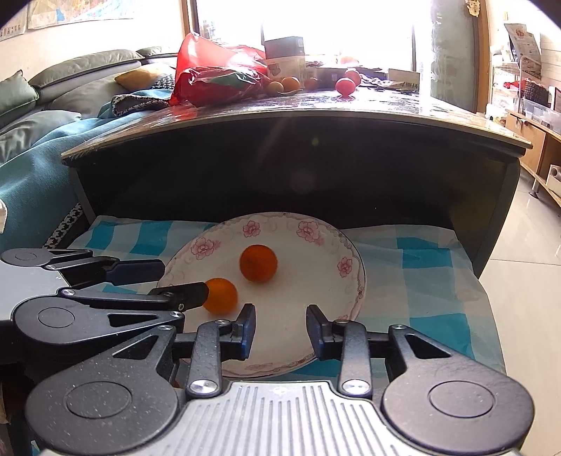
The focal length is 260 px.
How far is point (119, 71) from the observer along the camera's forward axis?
103.3cm

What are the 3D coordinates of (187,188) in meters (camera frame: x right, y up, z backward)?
(-0.115, 0.073, -0.298)

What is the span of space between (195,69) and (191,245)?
25.9 centimetres

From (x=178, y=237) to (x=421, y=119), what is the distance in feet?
0.975

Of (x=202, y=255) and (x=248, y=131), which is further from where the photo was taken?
(x=202, y=255)

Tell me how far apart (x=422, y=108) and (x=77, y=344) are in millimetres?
338

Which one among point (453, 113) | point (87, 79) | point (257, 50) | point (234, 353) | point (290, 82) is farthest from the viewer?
point (87, 79)

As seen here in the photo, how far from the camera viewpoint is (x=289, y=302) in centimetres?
21.9

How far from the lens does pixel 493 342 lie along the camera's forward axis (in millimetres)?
155

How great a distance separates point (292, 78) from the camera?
14.75 inches

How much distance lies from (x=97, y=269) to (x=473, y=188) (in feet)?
1.152

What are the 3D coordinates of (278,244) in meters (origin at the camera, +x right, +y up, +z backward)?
(-0.002, 0.004, -0.269)

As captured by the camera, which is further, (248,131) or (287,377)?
(248,131)

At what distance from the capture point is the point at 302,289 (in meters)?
0.227

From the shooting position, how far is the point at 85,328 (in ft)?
0.258

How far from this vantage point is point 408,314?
197 millimetres

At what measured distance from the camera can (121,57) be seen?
100.8 cm

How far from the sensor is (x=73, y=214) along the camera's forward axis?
35.1cm

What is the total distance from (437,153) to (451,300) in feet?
0.452

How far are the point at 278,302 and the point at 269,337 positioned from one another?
3.6cm

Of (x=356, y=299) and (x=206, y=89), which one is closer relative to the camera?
(x=356, y=299)

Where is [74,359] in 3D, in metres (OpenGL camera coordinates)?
(-0.079, -0.043, -0.069)

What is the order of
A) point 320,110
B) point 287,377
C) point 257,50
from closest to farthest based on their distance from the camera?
point 287,377
point 320,110
point 257,50
